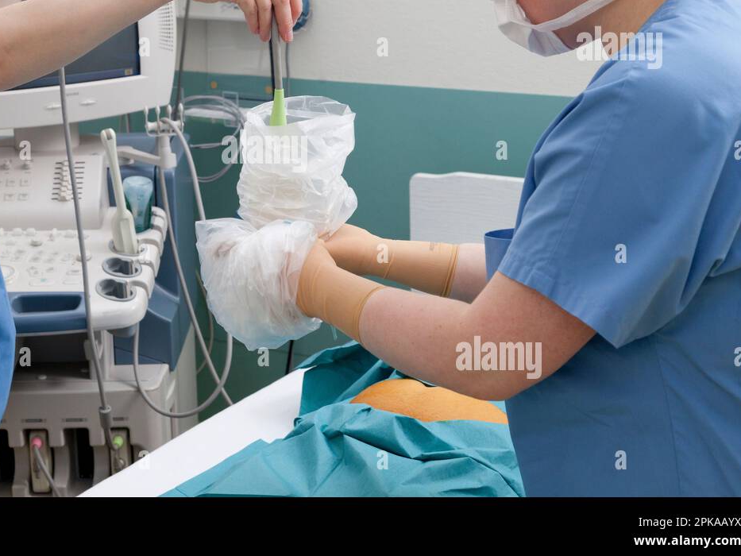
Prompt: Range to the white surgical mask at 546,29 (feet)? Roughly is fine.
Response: 5

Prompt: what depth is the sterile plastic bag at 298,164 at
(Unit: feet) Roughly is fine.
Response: 5

